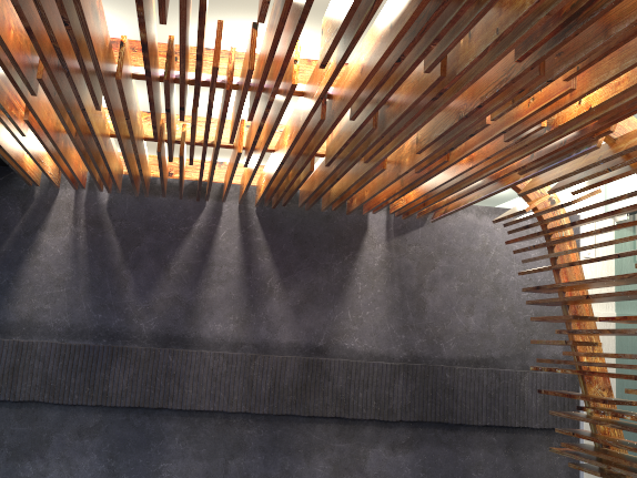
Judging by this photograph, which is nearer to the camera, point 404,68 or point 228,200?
point 404,68

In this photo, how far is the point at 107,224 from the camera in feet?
26.3

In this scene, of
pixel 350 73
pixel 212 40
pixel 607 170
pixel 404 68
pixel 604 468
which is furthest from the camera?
pixel 604 468

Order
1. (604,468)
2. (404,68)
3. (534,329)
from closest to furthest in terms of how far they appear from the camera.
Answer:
(404,68) < (604,468) < (534,329)

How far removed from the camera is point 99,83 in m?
4.71

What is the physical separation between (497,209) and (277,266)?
6.46ft

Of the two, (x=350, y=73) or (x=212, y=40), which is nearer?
(x=350, y=73)

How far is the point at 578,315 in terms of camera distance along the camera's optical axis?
6.22 metres

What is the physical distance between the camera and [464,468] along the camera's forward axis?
8.23 metres

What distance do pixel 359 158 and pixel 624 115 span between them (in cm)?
178

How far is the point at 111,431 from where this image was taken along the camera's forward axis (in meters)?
7.89

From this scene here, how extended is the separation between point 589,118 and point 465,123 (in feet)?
2.02

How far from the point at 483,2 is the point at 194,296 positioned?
540 centimetres

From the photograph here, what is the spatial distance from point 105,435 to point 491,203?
17.8ft

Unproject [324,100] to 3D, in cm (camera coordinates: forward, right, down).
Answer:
(478, 3, -68)

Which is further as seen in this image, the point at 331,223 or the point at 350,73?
the point at 331,223

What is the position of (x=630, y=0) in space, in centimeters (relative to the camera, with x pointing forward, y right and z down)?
(303, 101, -76)

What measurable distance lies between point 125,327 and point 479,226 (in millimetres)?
3042

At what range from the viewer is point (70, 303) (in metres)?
7.92

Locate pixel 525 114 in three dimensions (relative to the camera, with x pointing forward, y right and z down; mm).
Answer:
(4429, 955, -567)

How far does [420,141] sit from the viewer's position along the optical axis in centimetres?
536

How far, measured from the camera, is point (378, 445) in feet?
26.8

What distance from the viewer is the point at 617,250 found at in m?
8.43
